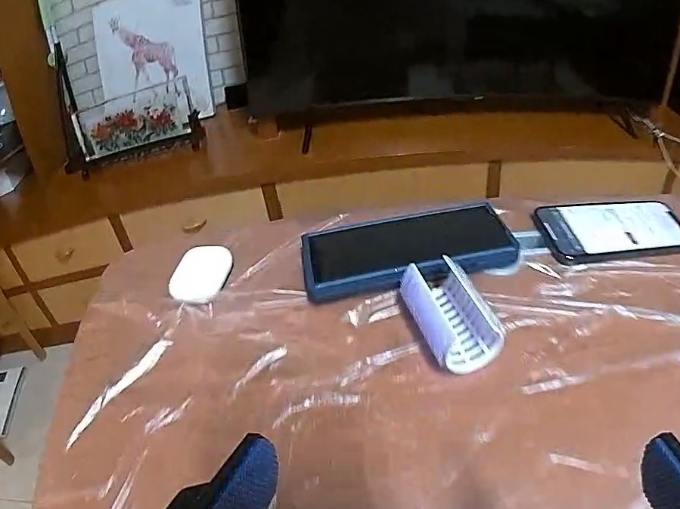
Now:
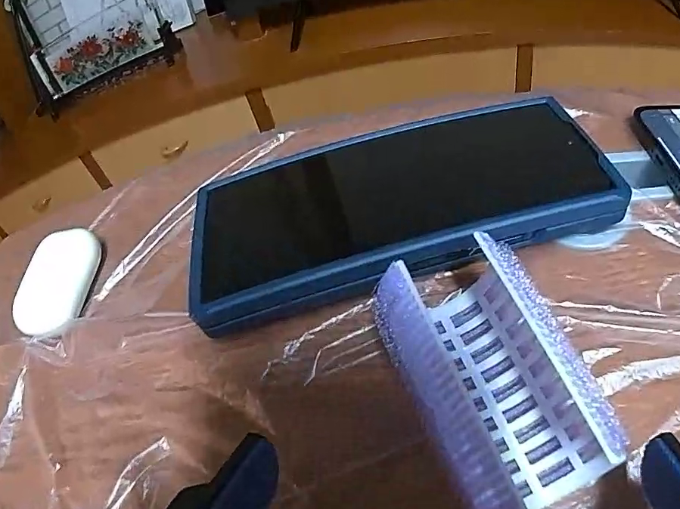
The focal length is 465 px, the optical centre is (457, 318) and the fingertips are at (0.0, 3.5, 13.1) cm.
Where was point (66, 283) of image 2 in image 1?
[213, 276]
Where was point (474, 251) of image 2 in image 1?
[441, 271]
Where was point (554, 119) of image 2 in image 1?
[485, 214]
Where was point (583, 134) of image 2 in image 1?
[501, 221]
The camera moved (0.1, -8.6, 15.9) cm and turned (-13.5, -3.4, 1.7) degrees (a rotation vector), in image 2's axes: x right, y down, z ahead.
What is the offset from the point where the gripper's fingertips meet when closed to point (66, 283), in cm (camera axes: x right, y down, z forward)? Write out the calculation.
Match in image 1: (213, 276)
Lens distortion: too large to triangulate
Estimated depth: about 14.7 cm
Right of the camera: about -16.8 cm
Down from the camera: about -1.5 cm
From the fingertips = (right, down, depth) - fingertips = (-16.8, -1.5, 14.7) - (0.0, 3.5, 13.1) = (-16.8, -5.0, 1.6) cm
Between the fingers? no
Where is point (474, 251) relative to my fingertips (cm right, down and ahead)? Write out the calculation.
Match in image 1: (441, 271)
Lens distortion: small
Corrected for the turn = (441, 271) rotated by (13.5, 3.4, -1.7) degrees = (465, 156)
Shift in y = 156 - 251 = -95 px
Pixels from centre = 156 - 318 = -162 px
Depth = (focal length * move down - pixels from centre * move ahead) / shift = (465 * (-8.6) - (-162) * 15.9) / (-95) = (-3999 - (-2575.8)) / (-95) = -1423.2 / (-95) = 15.0 cm
Right of the camera = (x - centre x) * depth / focal length = (474 - 457) * 15.0 / 465 = 0.5 cm
Down from the camera = (y - centre y) * depth / focal length = (251 - 318) * 15.0 / 465 = -2.2 cm
From the fingertips = (right, down, depth) - fingertips = (0.5, -2.2, 15.0) - (0.0, 3.5, 13.1) = (0.5, -5.7, 1.9) cm
Between the fingers? no
